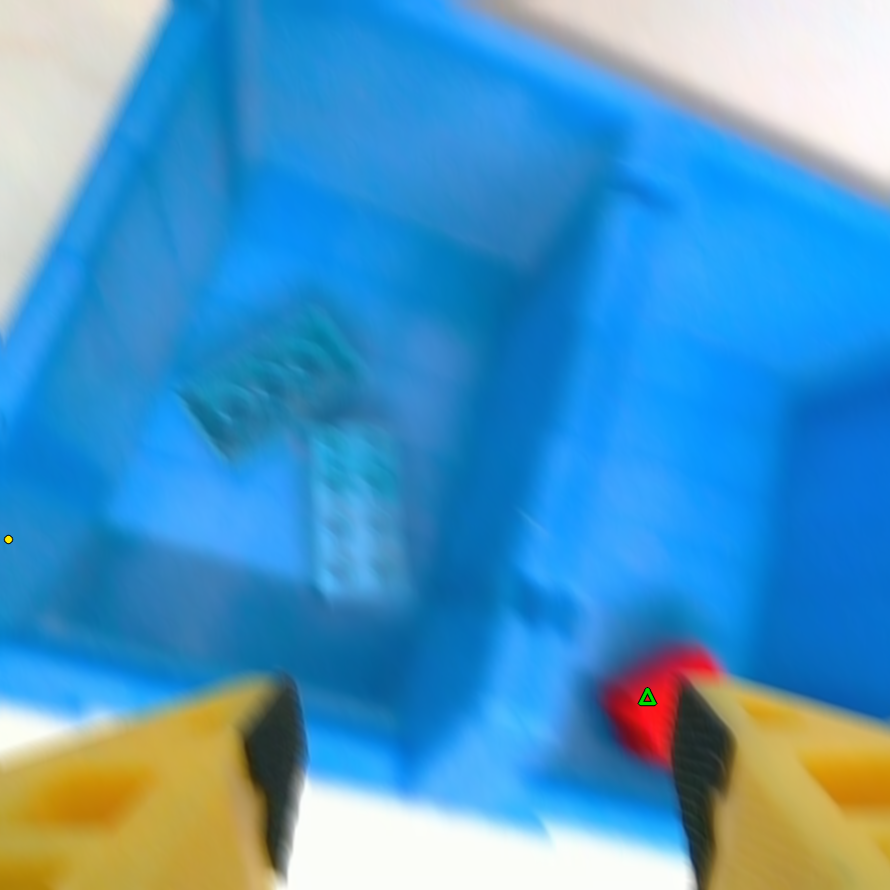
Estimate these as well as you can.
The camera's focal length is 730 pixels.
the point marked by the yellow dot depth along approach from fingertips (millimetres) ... 93
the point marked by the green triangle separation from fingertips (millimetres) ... 209
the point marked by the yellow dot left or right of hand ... left
